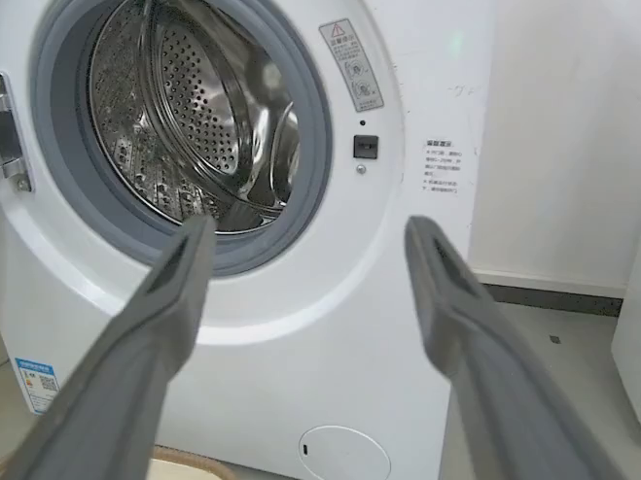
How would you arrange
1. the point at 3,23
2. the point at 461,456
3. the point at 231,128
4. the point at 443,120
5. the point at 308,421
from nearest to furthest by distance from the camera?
1. the point at 443,120
2. the point at 3,23
3. the point at 308,421
4. the point at 461,456
5. the point at 231,128

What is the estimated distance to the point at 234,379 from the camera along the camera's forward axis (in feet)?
1.931

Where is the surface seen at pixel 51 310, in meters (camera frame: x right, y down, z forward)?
(-0.350, 0.091, 0.615)

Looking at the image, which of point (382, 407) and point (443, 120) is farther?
point (382, 407)

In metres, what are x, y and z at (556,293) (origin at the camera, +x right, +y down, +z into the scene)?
(0.469, 0.105, 0.983)

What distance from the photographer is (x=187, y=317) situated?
88 millimetres

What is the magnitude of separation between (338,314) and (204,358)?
0.601 ft

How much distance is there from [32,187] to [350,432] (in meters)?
0.476

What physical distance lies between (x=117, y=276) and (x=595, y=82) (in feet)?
2.612

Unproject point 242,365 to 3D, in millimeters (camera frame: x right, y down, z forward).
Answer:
(-92, 147, 575)

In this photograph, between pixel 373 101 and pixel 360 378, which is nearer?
pixel 373 101

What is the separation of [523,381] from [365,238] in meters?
0.405

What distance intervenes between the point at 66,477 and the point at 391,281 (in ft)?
1.396

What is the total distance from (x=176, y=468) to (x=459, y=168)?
1.444ft

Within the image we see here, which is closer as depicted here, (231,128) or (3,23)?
(3,23)

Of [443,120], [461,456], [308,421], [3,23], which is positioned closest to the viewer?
[443,120]

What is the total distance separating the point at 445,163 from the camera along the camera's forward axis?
404 mm

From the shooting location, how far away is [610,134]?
820mm

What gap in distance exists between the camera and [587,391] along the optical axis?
2.677 feet

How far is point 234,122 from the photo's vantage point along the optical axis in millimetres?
850

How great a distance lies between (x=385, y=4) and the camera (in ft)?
1.175

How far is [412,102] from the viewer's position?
0.387 metres

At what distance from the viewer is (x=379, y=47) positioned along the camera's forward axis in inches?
15.22
